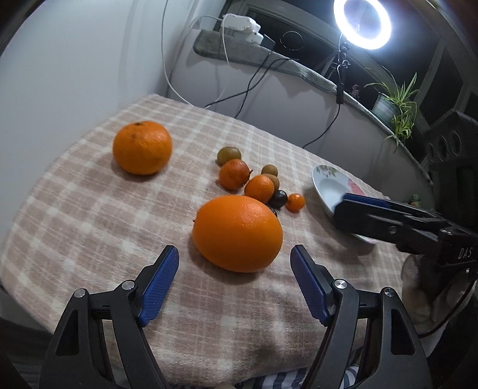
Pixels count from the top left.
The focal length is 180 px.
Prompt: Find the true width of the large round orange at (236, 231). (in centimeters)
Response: I'd say 7.2 centimeters.

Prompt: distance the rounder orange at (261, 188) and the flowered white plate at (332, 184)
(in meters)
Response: Looks like 0.199 meters.

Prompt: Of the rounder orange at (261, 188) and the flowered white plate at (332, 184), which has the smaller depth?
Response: The rounder orange is closest.

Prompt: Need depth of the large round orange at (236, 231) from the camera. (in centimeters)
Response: Close to 12.7 centimeters.

